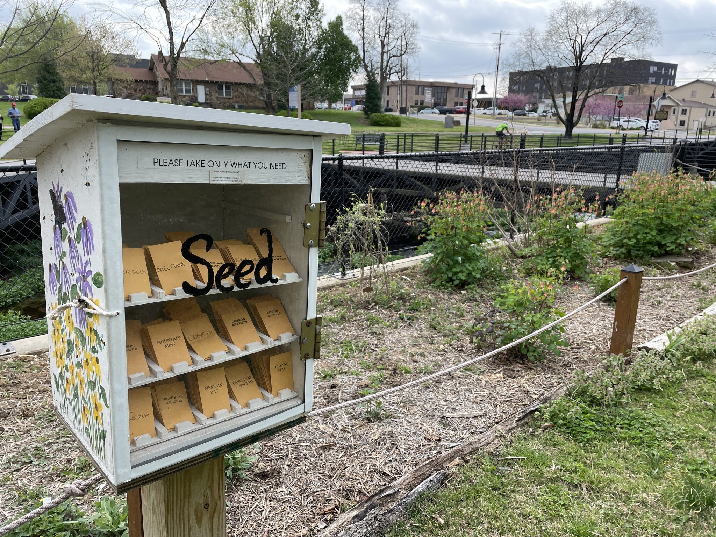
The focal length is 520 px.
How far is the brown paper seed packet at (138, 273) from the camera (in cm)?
169.2
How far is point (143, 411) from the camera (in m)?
1.81
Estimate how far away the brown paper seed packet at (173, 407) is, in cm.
189.3
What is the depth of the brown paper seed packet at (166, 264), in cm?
177.8
